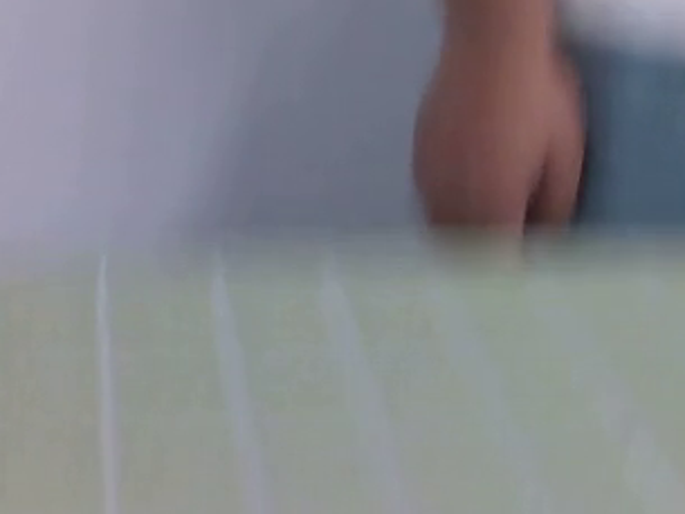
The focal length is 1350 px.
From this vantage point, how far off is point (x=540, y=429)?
0.470 m.

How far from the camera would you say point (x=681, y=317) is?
0.525 m.

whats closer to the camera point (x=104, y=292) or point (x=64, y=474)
Point (x=64, y=474).

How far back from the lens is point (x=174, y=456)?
0.470 m.

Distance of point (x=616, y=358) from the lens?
0.504 m.

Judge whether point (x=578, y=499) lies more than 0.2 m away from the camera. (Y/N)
Y.

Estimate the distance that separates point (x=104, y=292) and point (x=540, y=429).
0.194 m.

